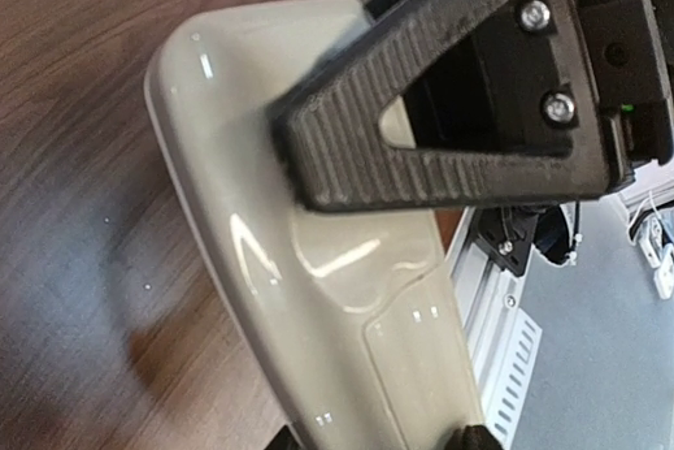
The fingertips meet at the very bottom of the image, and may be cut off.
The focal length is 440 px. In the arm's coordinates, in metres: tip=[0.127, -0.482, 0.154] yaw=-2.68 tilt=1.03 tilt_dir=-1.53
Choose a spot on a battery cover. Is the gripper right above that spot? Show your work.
Battery cover: pixel (408, 386)
Going straight down, the gripper lands at: (384, 445)
Offset right in the image ≈ -0.011 m, ignoring height (the point only appears right of the landing spot because of the viewpoint)
Offset up in the image ≈ 0.012 m
Image right, in the arm's axes = (cos(yaw), sin(yaw)) = (cos(-2.68), sin(-2.68)) = (-0.895, -0.445)
Image up, in the arm's axes = (-sin(yaw), cos(yaw)) = (0.445, -0.895)
Move = offset right · image right + offset up · image up = -0.011 · (-0.895, -0.445) + 0.012 · (0.445, -0.895) = (0.015, -0.006) m
New position = tip + move = (0.127, -0.482) + (0.015, -0.006) = (0.142, -0.488) m
Distance to move = √(0.015² + (-0.006)²) = 0.016 m
Lined up (within 0.02 m)? 0.016 < 0.02, so yes
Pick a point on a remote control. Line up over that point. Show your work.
Remote control: pixel (251, 230)
Going straight down, the gripper lands at: (384, 445)
Offset right in the image ≈ -0.046 m
Offset up in the image ≈ 0.031 m
Image right, in the arm's axes = (cos(yaw), sin(yaw)) = (cos(-2.68), sin(-2.68)) = (-0.895, -0.445)
Image up, in the arm's axes = (-sin(yaw), cos(yaw)) = (0.445, -0.895)
Move = offset right · image right + offset up · image up = -0.046 · (-0.895, -0.445) + 0.031 · (0.445, -0.895) = (0.055, -0.007) m
New position = tip + move = (0.127, -0.482) + (0.055, -0.007) = (0.182, -0.489) m
Distance to move = √(0.055² + (-0.007)²) = 0.055 m
Lined up to begin with (within 0.02 m)? 0.055 ≥ 0.02, so no
